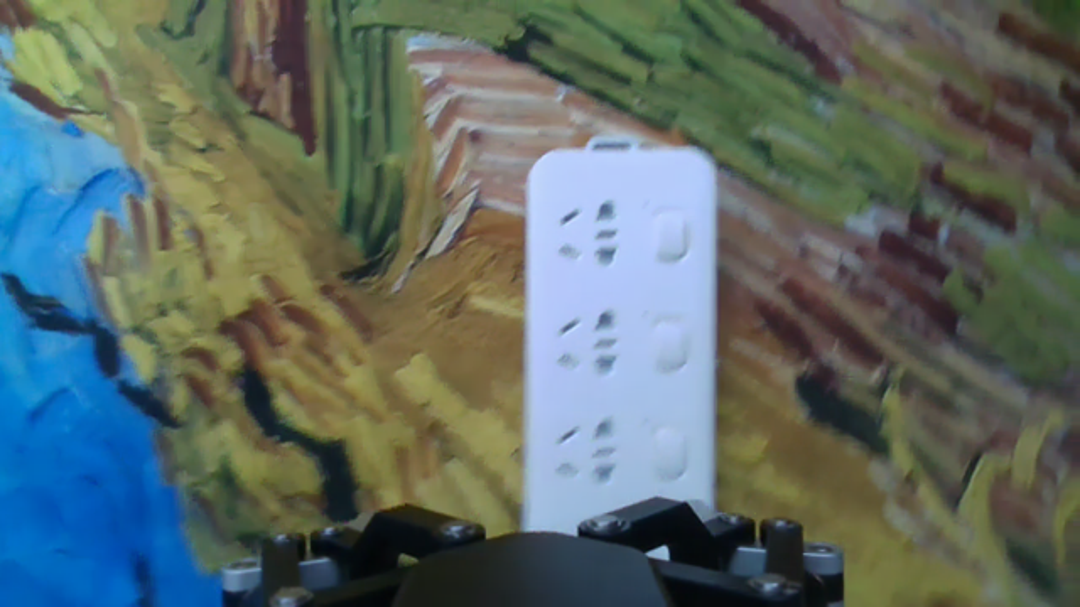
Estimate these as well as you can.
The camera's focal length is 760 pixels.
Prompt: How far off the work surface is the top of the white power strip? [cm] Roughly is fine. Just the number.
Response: 3

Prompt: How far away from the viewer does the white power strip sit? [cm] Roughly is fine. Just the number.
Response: 29

